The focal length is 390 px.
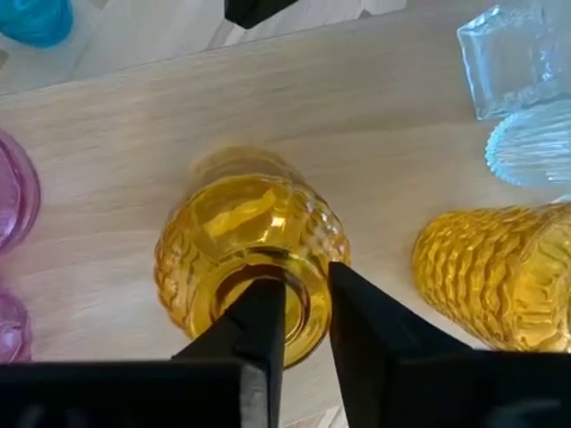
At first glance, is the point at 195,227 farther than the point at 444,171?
No

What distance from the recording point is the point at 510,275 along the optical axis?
14.4 centimetres

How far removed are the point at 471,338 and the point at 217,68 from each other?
0.661 ft

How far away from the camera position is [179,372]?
0.113ft

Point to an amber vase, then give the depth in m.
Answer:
[245, 268], 0.097 m

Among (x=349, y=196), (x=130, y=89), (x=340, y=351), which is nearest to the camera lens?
(x=340, y=351)

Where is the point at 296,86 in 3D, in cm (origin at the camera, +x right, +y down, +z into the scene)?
(0.6, -6.4, 19.5)

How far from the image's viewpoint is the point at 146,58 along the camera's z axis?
313 mm

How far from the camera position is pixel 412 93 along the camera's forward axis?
209 mm

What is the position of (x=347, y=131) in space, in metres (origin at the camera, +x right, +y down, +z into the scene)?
(0.032, -0.043, 0.203)

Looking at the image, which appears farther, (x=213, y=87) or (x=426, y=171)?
(x=426, y=171)

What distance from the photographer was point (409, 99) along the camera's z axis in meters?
0.209

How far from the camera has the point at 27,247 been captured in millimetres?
171

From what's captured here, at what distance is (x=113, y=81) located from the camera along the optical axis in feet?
0.575

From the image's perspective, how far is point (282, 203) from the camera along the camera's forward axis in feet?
0.351

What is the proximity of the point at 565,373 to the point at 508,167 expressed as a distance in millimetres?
205

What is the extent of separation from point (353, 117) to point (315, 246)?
0.117 meters

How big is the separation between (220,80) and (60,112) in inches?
2.96
